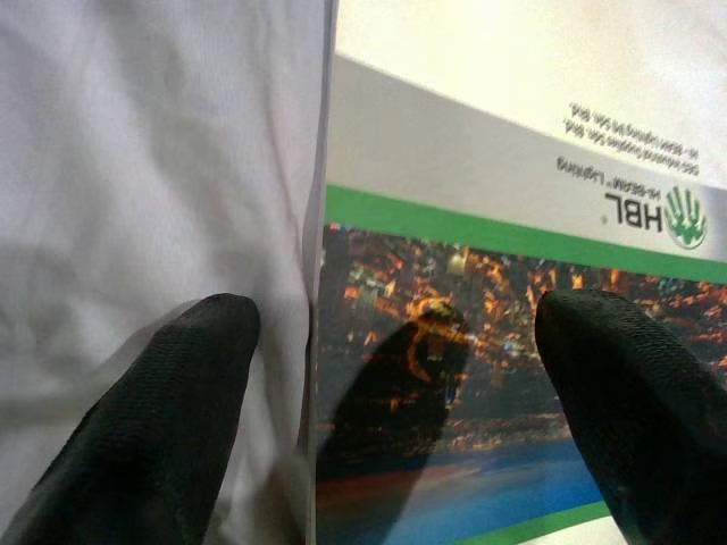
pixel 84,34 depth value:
92 millimeters
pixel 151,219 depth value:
96 millimeters
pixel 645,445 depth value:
65 millimeters
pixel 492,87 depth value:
135 millimeters
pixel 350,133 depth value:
114 millimeters
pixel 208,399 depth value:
72 millimeters
